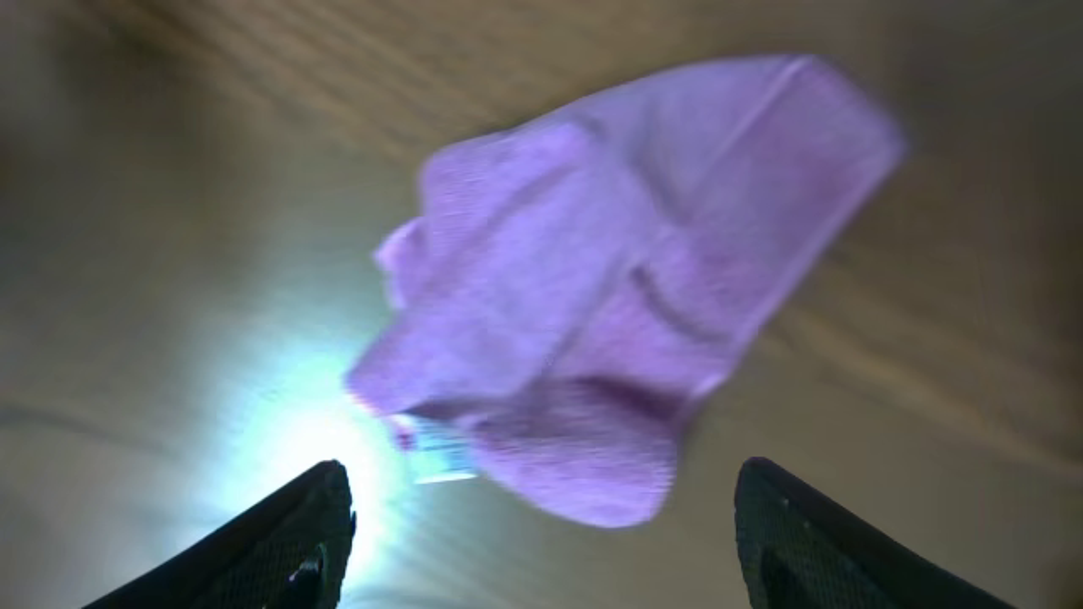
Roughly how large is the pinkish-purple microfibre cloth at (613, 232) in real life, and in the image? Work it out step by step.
Physical size ≈ 22.0 cm
Endpoints: (469, 442), (732, 61)
Size in pixels = √((732 - 469)² + (442 - 61)²) = 463 px
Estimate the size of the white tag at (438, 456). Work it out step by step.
Physical size ≈ 3.2 cm
Endpoints: (429, 420), (445, 481)
Size in pixels = √((445 - 429)² + (481 - 420)²) = 63 px
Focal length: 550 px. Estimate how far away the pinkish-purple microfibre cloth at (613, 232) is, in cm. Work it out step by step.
Distance = focal length × physical size / size in pixels = 550 × 22.0 / 463 = 26.1 cm
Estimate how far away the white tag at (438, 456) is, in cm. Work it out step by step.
Distance = focal length × physical size / size in pixels = 550 × 3.2 / 63 = 27.9 cm
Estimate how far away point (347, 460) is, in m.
0.274
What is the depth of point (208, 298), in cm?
27.2
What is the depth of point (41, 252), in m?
0.274
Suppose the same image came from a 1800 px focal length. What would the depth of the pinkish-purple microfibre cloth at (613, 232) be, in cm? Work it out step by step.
Distance = focal length × physical size / size in pixels = 1800 × 22.0 / 463 = 85.5 cm
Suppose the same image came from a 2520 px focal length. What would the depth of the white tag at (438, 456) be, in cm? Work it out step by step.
Distance = focal length × physical size / size in pixels = 2520 × 3.2 / 63 = 128.0 cm
